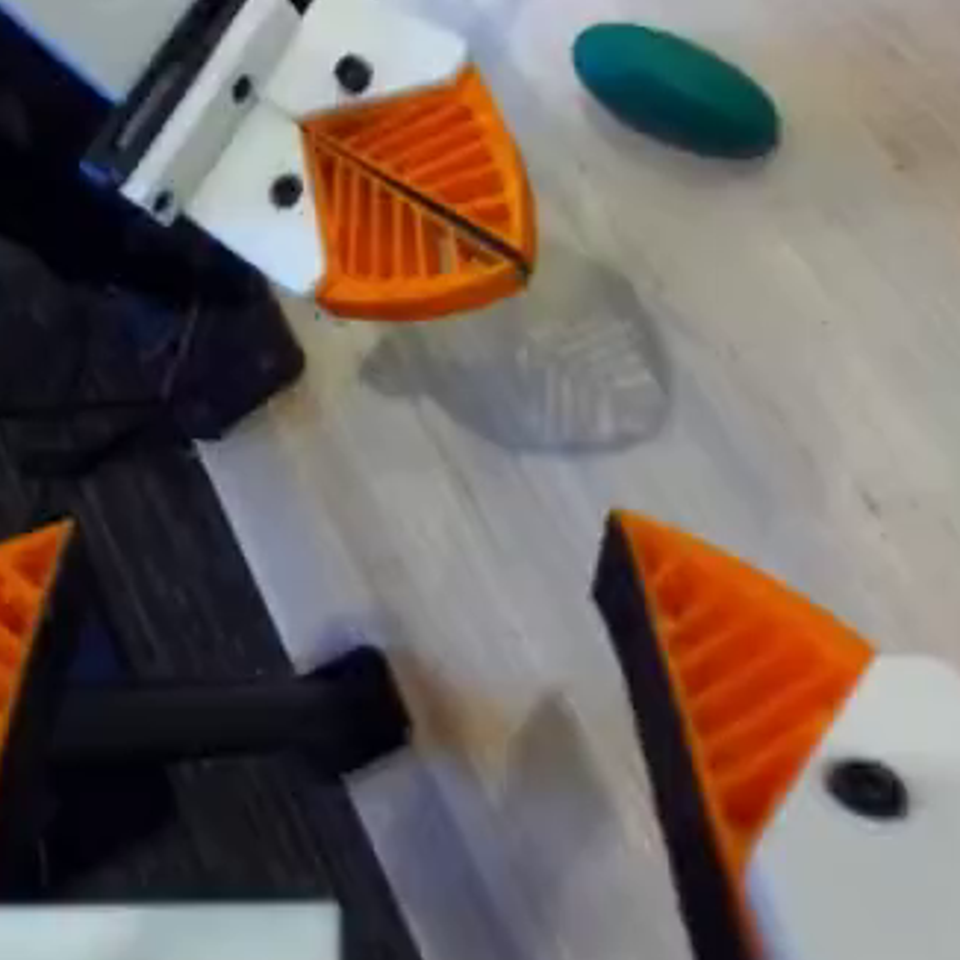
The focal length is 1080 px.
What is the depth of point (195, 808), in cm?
134.6
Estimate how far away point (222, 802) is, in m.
1.331
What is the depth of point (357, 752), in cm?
44.2
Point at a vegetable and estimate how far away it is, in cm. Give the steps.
Pixel: (675, 89)
Endpoints: (571, 45), (779, 137)
Size in pixels = √((779 − 571)² + (137 − 45)²) = 227 px
Actual size ≈ 9.3 cm
Distance = focal length × actual size / size in pixels = 1080 × 9.3 / 227 = 44.2 cm
